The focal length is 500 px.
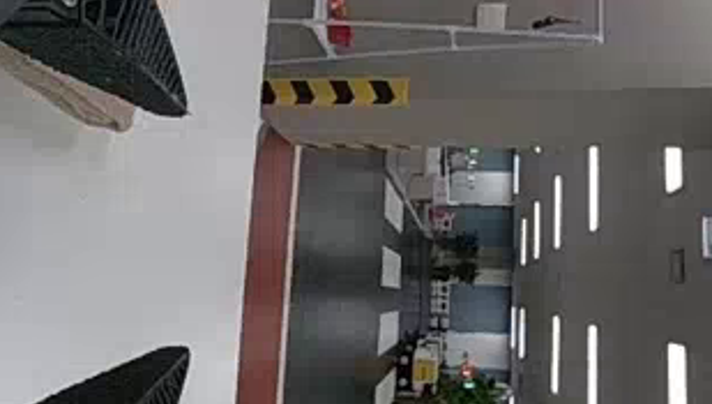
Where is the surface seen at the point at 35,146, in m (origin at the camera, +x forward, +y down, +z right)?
(0.328, -0.035, -0.203)

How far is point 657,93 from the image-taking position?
6.764ft

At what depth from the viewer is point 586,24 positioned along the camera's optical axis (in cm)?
215.7

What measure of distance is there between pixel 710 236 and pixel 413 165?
4768 mm

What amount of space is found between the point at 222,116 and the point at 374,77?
71.72 inches

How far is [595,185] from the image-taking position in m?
6.132

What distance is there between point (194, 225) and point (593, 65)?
2061mm

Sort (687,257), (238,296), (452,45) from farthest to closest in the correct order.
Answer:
1. (687,257)
2. (452,45)
3. (238,296)

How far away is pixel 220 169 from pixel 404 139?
95.22 inches

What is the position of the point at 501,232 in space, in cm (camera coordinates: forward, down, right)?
(1160.3, 71.2, 342.2)

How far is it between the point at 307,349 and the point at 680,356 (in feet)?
9.087

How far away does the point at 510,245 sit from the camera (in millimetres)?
11496

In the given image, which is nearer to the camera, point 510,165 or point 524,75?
point 524,75

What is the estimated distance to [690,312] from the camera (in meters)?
3.453

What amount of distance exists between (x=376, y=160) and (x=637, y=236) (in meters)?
3.001

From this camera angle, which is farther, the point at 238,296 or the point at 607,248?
the point at 607,248

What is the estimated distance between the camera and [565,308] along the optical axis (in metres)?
7.612

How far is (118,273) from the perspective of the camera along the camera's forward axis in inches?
15.87

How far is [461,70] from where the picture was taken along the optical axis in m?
2.231

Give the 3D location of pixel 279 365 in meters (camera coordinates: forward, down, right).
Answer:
(3.097, 1.024, -0.472)

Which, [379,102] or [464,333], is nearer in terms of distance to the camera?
[379,102]

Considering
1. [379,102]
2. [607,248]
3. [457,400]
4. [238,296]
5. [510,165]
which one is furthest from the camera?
[510,165]

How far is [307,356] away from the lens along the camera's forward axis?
11.817 ft
